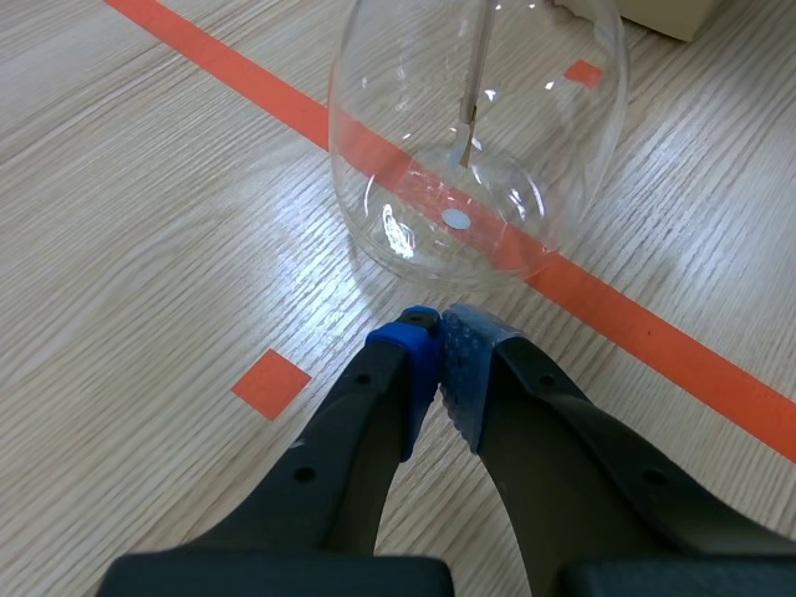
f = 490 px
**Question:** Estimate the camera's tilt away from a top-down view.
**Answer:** Approximately 28°

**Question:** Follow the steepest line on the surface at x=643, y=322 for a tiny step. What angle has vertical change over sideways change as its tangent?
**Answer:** Approximately 0°

